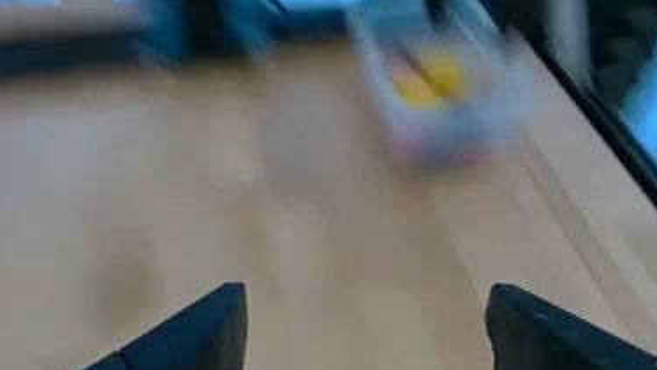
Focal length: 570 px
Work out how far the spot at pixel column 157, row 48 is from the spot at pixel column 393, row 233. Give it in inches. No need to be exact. 12in
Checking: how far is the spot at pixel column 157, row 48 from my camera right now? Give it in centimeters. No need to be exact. 56cm
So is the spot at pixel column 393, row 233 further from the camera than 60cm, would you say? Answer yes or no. no
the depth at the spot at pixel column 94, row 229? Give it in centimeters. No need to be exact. 42cm
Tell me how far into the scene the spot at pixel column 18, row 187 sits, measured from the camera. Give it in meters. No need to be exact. 0.44m
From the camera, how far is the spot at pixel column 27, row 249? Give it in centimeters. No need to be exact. 41cm
